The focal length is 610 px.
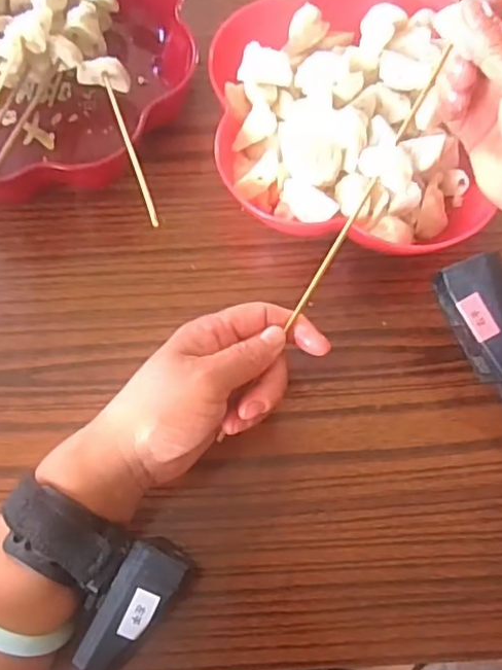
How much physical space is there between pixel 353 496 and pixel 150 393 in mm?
134

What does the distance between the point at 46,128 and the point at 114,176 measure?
72 mm

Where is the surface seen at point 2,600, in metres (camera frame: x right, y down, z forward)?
(-0.113, 0.121, 0.263)

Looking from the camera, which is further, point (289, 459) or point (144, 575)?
point (289, 459)

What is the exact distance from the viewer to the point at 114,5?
44.8 centimetres

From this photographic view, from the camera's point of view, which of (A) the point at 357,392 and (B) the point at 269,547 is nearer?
(B) the point at 269,547

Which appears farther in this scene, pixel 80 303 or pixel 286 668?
pixel 80 303

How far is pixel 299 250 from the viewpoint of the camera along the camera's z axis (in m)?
0.401

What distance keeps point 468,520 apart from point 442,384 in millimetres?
80

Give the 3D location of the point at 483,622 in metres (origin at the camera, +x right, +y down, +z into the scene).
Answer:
(0.125, 0.154, 0.317)

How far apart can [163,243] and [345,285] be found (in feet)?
0.393

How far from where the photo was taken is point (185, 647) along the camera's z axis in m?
0.309

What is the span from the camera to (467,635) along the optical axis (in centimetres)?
31.5

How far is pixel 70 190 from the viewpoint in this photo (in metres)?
0.417

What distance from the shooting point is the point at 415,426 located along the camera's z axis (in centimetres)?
35.5

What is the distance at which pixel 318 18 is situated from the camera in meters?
0.436

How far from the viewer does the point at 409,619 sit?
0.319m

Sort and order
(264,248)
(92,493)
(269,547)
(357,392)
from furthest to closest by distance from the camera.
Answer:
1. (264,248)
2. (357,392)
3. (269,547)
4. (92,493)

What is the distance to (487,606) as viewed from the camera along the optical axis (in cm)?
32.1

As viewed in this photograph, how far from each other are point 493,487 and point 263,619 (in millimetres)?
149

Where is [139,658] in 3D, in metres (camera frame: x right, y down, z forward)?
(-0.059, 0.170, 0.304)

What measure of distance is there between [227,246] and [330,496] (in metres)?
0.172

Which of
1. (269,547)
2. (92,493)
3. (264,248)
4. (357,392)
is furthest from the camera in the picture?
(264,248)
